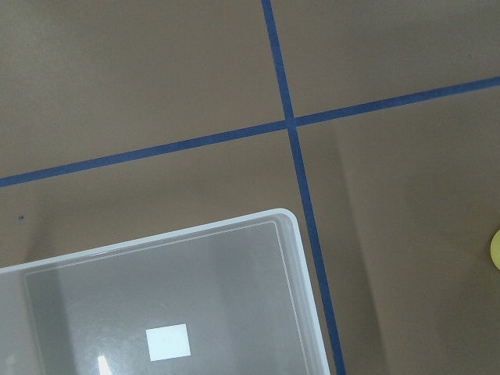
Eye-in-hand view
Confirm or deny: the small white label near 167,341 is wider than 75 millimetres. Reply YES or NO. NO
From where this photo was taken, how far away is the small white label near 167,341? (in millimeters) 399
